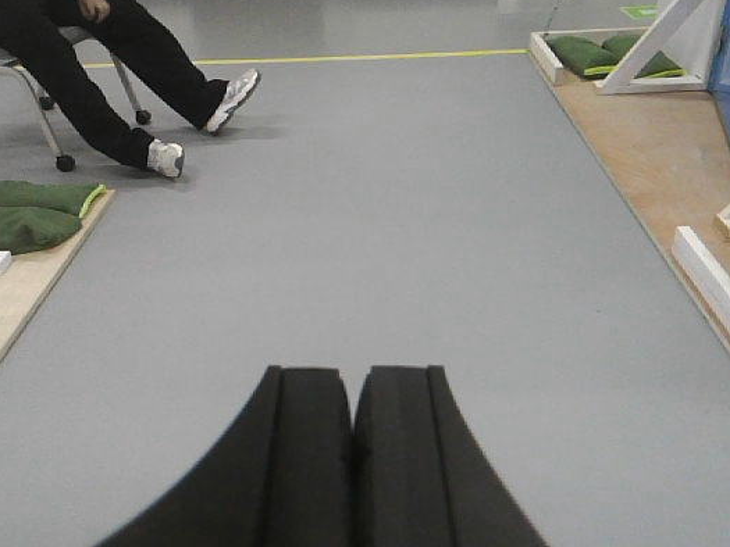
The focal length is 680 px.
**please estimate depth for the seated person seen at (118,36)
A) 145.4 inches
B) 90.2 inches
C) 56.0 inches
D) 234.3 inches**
B

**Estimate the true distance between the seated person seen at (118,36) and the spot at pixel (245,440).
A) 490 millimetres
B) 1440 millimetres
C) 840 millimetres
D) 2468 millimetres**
D

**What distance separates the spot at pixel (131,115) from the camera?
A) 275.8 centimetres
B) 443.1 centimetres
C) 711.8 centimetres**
A

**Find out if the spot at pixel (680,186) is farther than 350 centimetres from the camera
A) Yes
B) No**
B

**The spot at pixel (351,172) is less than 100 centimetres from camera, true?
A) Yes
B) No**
B

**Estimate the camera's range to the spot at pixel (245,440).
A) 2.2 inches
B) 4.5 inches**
B

